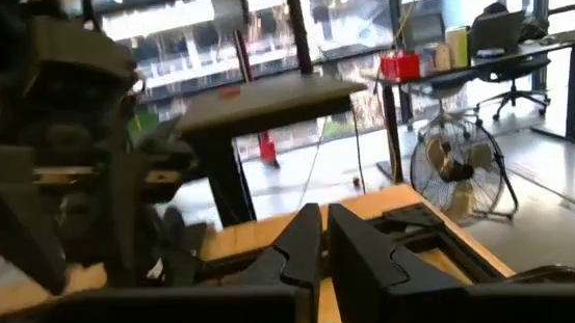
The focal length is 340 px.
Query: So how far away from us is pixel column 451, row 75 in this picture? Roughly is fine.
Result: Roughly 188cm
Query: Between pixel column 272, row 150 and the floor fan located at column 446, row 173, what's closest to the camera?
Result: The floor fan located at column 446, row 173
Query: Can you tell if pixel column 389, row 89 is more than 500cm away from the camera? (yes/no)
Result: No
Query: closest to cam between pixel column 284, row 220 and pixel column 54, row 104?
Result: Pixel column 54, row 104
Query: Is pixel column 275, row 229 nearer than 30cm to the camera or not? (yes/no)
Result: No
